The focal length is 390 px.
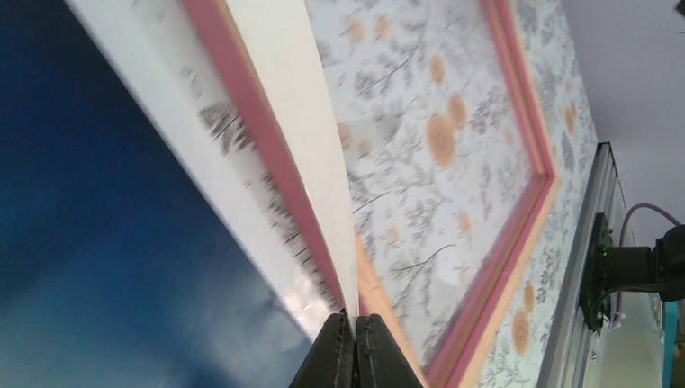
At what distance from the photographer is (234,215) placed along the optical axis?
161 millimetres

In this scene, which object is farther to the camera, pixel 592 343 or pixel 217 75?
pixel 592 343

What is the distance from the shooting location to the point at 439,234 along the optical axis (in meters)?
0.274

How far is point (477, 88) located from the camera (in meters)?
0.347

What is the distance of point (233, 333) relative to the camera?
0.509ft

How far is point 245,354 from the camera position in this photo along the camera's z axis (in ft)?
0.518

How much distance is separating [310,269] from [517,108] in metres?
0.321

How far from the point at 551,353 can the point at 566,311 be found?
0.070 meters

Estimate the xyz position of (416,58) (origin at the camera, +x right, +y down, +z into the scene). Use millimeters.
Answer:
(53, -97, 279)

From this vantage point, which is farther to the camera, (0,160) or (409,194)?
(409,194)

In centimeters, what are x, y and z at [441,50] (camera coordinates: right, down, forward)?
(7.9, -11.3, 30.7)

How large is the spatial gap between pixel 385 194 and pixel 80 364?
0.547ft

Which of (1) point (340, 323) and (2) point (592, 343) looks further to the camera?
(2) point (592, 343)

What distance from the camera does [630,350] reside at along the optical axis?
25.99 inches

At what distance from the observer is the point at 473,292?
297 mm

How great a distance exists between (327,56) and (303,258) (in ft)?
0.359

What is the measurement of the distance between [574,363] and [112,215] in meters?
0.510

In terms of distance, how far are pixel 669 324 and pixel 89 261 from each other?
47.12 inches

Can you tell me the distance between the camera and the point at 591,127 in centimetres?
67.3

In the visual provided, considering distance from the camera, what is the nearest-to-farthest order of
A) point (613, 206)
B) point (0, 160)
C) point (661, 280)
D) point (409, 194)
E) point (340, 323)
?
point (340, 323) → point (0, 160) → point (409, 194) → point (661, 280) → point (613, 206)

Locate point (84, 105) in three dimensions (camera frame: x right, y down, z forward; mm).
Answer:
(-83, -28, 126)

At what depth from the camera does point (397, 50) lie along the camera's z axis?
262 mm

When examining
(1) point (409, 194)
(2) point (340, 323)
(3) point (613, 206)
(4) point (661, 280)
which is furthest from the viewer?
(3) point (613, 206)
